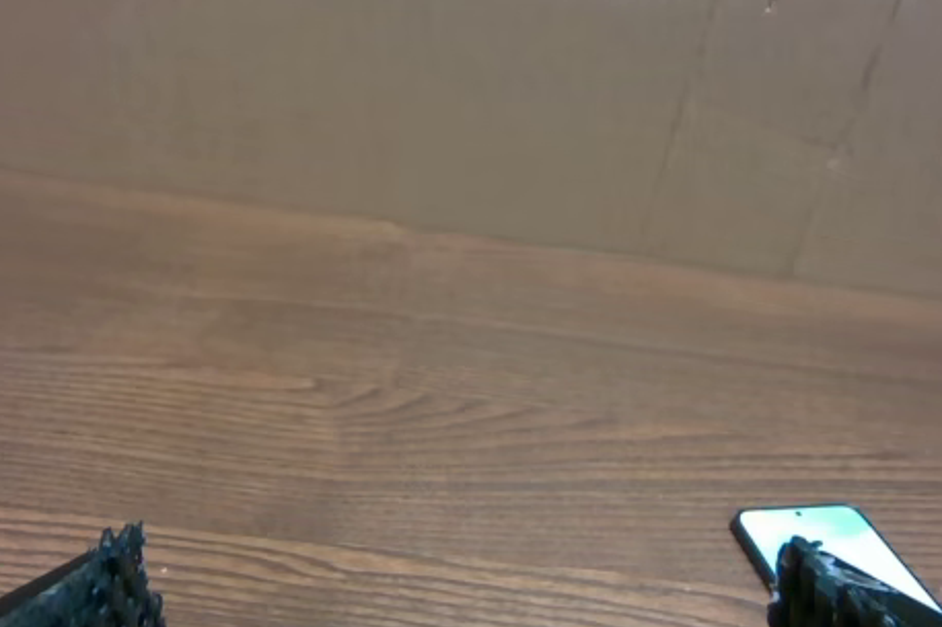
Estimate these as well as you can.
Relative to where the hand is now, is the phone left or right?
right
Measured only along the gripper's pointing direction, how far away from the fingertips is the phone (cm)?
19.8
